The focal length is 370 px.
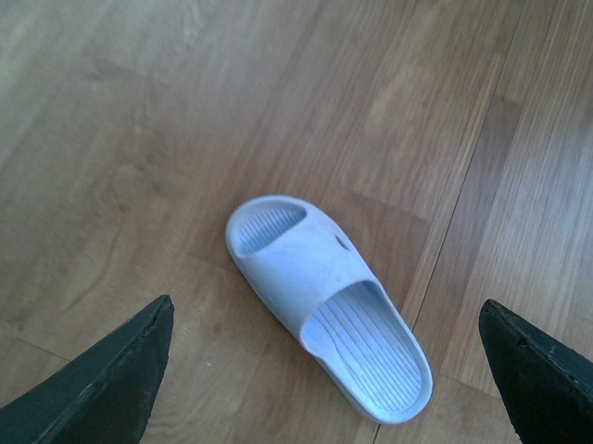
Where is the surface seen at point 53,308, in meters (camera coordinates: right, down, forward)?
(-0.229, 0.077, 0.343)

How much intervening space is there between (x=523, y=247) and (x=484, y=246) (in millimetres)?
43

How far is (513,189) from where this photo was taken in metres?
0.398

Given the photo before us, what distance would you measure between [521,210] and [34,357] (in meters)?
0.501

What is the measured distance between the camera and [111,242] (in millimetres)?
363

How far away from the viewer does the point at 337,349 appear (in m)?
0.330

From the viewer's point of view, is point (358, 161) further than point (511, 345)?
Yes

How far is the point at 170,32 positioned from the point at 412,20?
288mm

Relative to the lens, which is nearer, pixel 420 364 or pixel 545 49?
pixel 420 364

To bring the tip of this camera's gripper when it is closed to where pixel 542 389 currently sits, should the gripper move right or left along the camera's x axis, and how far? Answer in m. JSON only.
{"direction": "right", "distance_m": 0.043}

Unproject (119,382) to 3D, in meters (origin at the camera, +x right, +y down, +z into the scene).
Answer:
(-0.035, 0.031, 0.073)

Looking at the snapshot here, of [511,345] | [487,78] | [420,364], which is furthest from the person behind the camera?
[487,78]

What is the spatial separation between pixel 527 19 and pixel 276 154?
0.359 meters

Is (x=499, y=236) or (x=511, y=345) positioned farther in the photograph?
(x=499, y=236)

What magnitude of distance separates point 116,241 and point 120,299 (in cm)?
5.7

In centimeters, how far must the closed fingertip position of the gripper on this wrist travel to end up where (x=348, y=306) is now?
24.9

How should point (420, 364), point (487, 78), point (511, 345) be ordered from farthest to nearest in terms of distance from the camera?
1. point (487, 78)
2. point (420, 364)
3. point (511, 345)

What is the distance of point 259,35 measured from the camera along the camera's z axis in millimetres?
427

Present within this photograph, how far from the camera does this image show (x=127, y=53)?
41.6 centimetres

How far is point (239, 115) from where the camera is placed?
1.317ft

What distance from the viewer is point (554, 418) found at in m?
0.074

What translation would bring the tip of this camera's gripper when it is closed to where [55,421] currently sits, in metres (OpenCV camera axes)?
(-0.046, 0.009, -0.042)

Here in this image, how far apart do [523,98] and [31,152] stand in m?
0.547

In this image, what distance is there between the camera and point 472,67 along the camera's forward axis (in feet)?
1.410

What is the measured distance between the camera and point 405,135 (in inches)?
15.98

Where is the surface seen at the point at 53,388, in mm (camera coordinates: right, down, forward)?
(-43, 29, 65)

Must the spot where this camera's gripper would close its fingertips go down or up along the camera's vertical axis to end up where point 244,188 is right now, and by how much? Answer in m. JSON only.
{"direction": "up", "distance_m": 0.062}
